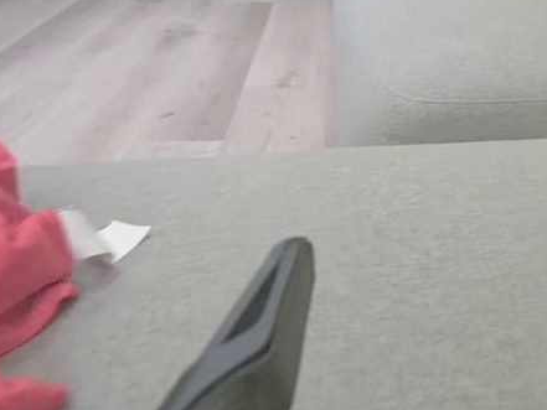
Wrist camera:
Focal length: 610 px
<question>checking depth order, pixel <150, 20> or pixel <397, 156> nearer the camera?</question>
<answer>Pixel <397, 156>, it seems.</answer>
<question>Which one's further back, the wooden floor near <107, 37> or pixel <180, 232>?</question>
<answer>The wooden floor near <107, 37> is farther.</answer>
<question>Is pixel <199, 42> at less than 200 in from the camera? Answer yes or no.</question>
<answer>Yes.</answer>
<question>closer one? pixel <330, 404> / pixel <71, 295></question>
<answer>Pixel <330, 404> is closest.</answer>
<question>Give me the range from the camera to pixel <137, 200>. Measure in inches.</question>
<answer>Somewhere near 16.0 in.</answer>
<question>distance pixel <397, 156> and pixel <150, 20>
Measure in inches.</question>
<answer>I get 77.6 in.</answer>
